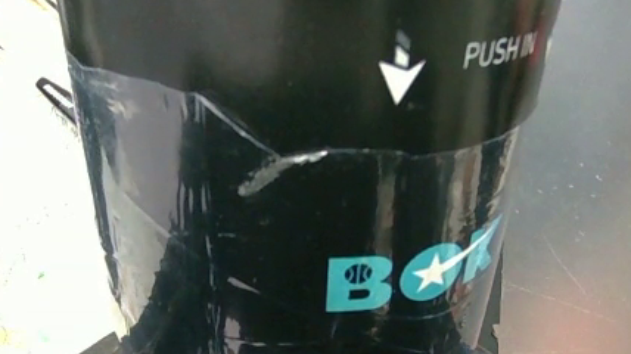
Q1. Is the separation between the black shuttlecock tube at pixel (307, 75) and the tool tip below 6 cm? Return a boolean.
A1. False

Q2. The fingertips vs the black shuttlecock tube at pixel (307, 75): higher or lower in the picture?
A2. Lower

